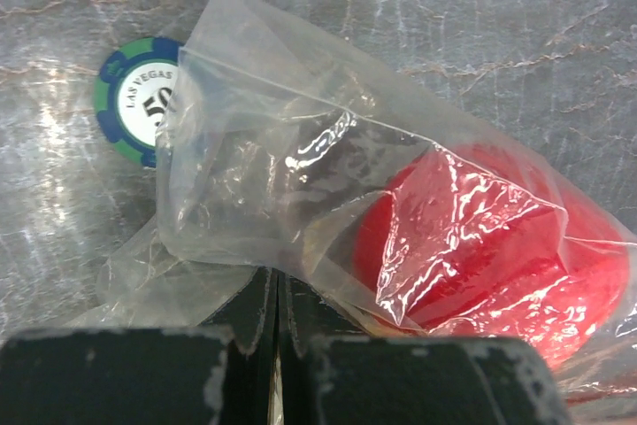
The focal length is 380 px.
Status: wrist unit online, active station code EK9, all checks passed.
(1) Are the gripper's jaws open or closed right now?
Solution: The gripper looks closed, with its two fingers close together.
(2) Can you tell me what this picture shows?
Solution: A black gripper is over a grey, marbled surface with a clear plastic bag holding something red and a blue and green Las Vegas poker chip beside it.
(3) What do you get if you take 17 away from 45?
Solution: 28
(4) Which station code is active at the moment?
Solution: EK9
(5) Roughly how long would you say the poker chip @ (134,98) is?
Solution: 1.4 inches
